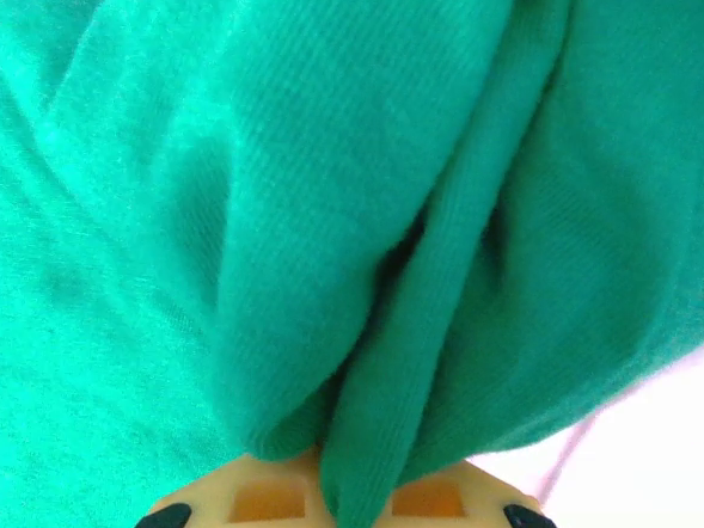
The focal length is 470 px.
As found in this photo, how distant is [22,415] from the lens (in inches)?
4.88

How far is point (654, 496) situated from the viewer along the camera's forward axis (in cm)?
15.0

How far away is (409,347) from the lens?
6.2 cm

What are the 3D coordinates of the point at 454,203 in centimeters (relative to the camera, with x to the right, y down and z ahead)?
(1.3, -0.8, 6.2)

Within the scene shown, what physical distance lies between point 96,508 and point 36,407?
0.104 feet

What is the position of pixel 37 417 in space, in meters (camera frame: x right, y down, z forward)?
(-0.085, 0.041, 0.124)

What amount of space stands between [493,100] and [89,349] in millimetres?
109

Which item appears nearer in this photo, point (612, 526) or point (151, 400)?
point (151, 400)

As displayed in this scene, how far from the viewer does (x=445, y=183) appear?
0.062 m

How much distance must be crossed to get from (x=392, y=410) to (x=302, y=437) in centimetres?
1.8

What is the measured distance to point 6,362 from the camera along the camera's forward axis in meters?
0.121

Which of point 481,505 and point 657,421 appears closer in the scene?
point 481,505

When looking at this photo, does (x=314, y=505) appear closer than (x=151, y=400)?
Yes

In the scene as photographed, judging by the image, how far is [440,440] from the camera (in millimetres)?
66

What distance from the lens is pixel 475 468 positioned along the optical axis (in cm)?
7.2

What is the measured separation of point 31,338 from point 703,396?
0.193 m

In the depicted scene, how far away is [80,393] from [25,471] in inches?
1.25

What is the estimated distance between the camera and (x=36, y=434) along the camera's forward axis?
4.91 inches

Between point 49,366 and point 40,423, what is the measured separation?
0.71 inches

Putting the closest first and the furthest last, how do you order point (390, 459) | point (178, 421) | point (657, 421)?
point (390, 459), point (178, 421), point (657, 421)

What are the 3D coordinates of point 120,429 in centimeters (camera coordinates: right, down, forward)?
(-6.0, 4.3, 11.9)

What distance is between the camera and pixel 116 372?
116mm

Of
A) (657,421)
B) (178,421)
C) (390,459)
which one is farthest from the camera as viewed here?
(657,421)
